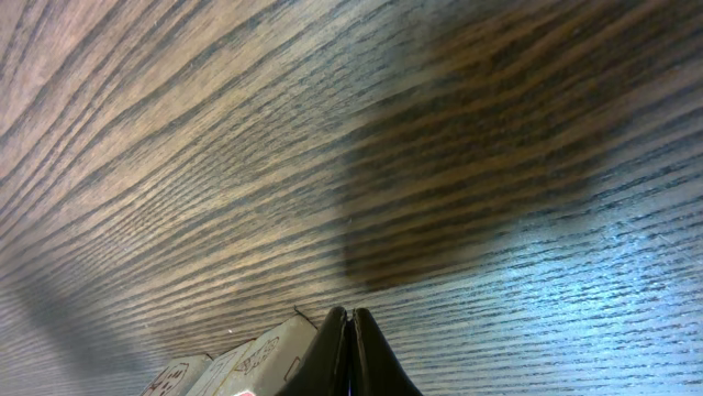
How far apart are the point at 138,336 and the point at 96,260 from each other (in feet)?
0.145

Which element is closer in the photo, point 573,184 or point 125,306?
point 573,184

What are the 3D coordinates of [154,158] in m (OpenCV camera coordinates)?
(-0.063, -0.012, 0.115)

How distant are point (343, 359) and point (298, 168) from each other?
4.9cm

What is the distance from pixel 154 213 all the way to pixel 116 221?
0.91 inches

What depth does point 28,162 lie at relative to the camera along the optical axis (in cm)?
14.2

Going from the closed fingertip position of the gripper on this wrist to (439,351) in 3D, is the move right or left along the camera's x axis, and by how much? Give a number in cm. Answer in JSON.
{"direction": "right", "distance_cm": 2.8}

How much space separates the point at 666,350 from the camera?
8.2cm

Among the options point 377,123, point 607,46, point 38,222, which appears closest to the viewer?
point 607,46

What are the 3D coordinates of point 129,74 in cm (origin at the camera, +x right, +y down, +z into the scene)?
(-6.4, -3.6, 10.4)

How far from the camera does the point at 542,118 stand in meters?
0.071

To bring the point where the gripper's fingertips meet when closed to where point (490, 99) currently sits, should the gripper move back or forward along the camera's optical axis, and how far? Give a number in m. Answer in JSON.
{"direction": "back", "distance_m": 0.022}

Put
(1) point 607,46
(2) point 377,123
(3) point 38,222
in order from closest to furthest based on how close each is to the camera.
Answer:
(1) point 607,46
(2) point 377,123
(3) point 38,222

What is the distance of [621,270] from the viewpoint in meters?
0.078

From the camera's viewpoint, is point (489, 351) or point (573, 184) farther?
point (489, 351)

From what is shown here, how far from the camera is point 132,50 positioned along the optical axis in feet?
0.327

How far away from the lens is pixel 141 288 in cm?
15.3

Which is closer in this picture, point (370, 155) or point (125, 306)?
point (370, 155)

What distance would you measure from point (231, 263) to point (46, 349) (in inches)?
7.79

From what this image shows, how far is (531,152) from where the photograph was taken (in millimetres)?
74

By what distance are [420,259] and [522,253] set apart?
0.081 ft

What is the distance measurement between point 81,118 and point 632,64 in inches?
5.96

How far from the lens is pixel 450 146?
0.079 metres

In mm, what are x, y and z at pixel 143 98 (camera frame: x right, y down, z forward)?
(-61, -29, 106)

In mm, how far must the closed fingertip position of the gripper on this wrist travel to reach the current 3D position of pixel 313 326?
31

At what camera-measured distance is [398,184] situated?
3.47 inches

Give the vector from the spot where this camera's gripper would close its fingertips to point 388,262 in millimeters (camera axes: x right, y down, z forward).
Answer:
(11, -17, 4)
